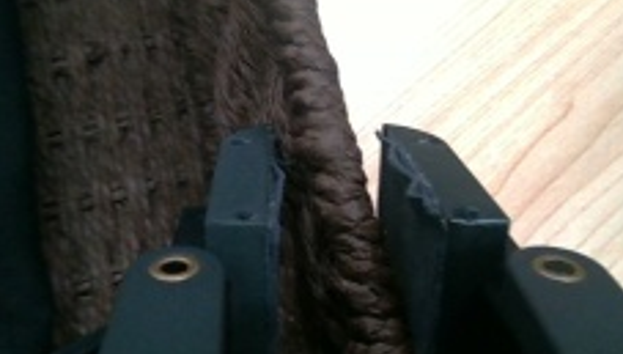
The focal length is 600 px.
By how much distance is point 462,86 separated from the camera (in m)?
0.24

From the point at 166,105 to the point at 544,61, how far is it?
15.7cm

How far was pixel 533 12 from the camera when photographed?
0.847 feet

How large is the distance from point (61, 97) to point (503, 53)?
17.3 centimetres

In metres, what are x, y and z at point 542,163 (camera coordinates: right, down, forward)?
(0.090, -0.006, 0.240)

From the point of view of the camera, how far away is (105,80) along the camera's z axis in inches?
7.82

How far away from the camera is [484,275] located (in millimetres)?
78

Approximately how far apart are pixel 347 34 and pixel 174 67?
0.07 metres

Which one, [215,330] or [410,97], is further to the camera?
[410,97]

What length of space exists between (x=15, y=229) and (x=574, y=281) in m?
0.15

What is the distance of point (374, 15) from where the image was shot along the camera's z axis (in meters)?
0.24

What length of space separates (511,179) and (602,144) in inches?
1.79

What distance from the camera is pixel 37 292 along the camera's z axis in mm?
172

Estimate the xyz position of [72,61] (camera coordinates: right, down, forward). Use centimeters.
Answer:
(-8.1, -3.9, 19.7)

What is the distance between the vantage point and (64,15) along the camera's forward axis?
20.0cm

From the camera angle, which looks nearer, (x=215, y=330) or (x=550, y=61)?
(x=215, y=330)

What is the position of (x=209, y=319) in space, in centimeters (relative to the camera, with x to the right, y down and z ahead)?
(-1.1, 1.6, 6.5)

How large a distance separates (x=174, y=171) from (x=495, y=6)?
15.2 centimetres

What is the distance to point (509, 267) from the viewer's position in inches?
2.98

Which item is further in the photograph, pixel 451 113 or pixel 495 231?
pixel 451 113

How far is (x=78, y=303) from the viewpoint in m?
0.18
